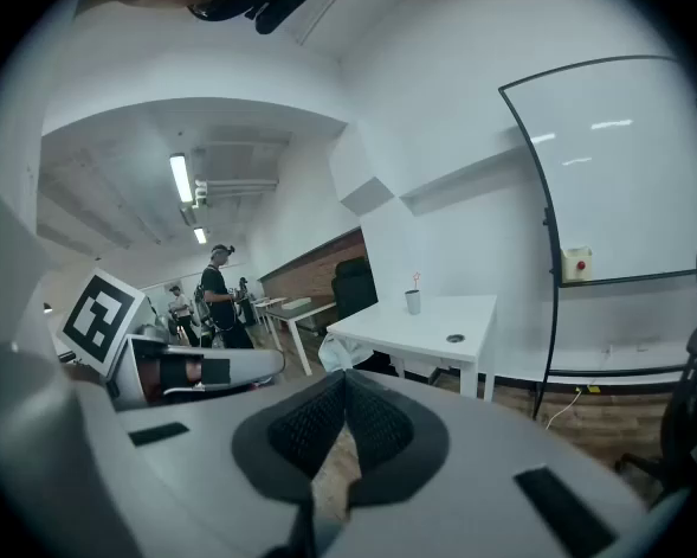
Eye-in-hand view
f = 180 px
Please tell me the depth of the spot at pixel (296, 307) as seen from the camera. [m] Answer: Estimated at 2.13 meters.
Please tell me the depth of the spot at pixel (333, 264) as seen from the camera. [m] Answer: Estimated at 2.24 meters.
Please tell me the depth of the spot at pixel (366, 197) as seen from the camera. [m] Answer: Estimated at 1.24 meters.
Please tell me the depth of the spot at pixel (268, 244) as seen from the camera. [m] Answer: Estimated at 3.64 meters.
